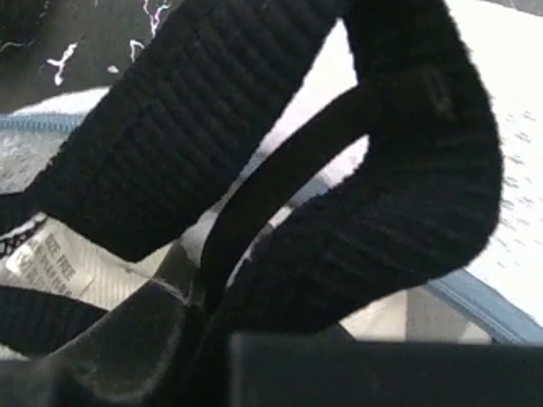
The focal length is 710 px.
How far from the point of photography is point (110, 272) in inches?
5.64

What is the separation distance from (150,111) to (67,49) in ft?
0.564

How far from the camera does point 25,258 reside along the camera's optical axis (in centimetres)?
14.6

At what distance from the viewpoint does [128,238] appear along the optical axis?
101 mm

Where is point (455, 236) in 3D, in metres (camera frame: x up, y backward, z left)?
(-0.004, -0.096, -0.025)

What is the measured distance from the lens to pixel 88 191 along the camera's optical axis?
0.097 meters

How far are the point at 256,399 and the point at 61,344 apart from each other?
0.399 feet

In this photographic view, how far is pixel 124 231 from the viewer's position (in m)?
0.100

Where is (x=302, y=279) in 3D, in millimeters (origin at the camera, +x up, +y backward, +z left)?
(-10, -97, -4)

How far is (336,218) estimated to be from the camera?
0.098 meters

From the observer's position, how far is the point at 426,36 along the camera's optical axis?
0.093 meters

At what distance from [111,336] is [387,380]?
58 mm

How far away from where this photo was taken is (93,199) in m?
0.098

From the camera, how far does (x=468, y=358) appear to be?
34 mm

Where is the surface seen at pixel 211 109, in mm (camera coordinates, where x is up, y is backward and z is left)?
(12, -91, 8)
